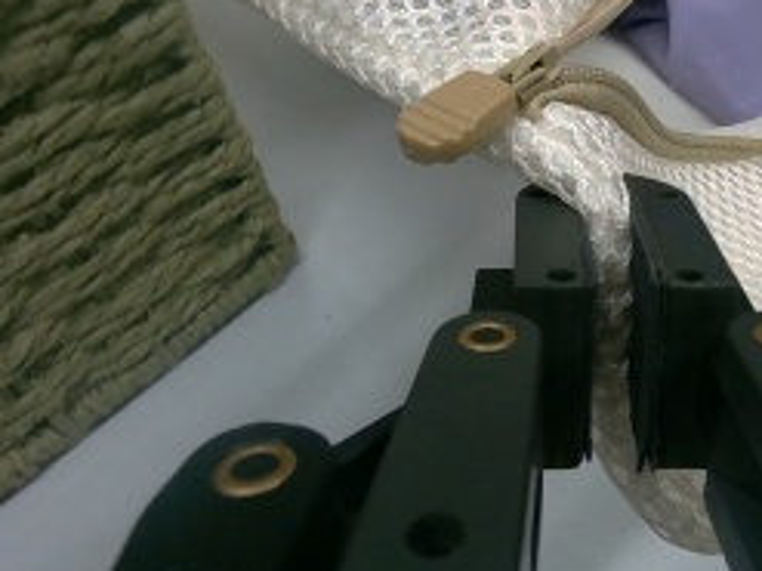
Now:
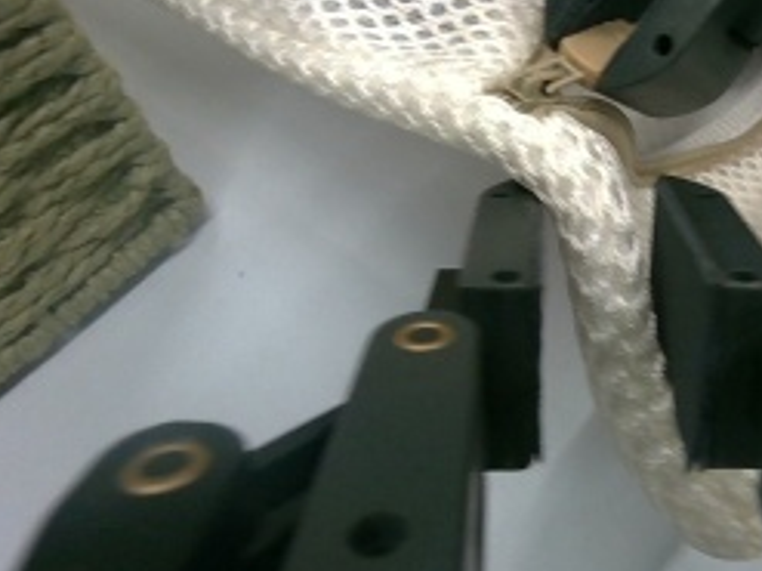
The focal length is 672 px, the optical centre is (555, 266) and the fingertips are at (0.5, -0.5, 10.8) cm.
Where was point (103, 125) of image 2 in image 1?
[233, 181]
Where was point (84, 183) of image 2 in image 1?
[209, 230]
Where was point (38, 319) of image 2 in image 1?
[155, 348]
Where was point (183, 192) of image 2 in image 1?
[282, 240]
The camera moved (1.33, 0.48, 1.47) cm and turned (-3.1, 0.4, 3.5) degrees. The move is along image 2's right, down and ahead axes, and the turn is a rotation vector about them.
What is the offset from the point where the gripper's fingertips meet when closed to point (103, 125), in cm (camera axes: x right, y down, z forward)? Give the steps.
Match in image 1: (233, 181)
Lens distortion: small
Without the rotation = (233, 181) rotated by (3.1, -0.4, -3.5) degrees = (219, 164)
Shift in x = 219 - 103 = 116 px
Pixels from centre = 219 - 555 = -336 px
Depth = (focal length * move right - pixels from centre * move ahead) / shift = (672 * 1.33 - (-336) * 1.47) / 116 = (893.76 - (-493.92)) / 116 = 1387.68 / 116 = 12.0 cm
Right of the camera: about -8.2 cm
Down from the camera: about -2.6 cm
Offset = (right, down, depth) - fingertips = (-8.2, -2.6, 12.0) - (0.5, -0.5, 10.8) = (-8.7, -2.1, 1.2) cm
Between the fingers? no
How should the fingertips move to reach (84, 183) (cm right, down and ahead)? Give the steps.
Match in image 1: (209, 230)
Lens distortion: small
Without the rotation = (209, 230) rotated by (3.1, -0.4, -3.5) degrees = (199, 215)
Shift in x = 199 - 84 = 115 px
Pixels from centre = 199 - 555 = -356 px
Depth = (focal length * move right - pixels from centre * move ahead) / shift = (672 * 1.33 - (-356) * 1.47) / 115 = (893.76 - (-523.32)) / 115 = 1417.08 / 115 = 12.3 cm
Right of the camera = (x - centre x) * depth / focal length = (84 - 555) * 12.3 / 672 = -8.6 cm
Down from the camera = (y - centre y) * depth / focal length = (183 - 266) * 12.3 / 672 = -1.5 cm
Offset = (right, down, depth) - fingertips = (-8.6, -1.5, 12.3) - (0.5, -0.5, 10.8) = (-9.1, -1.0, 1.5) cm
Between the fingers? no
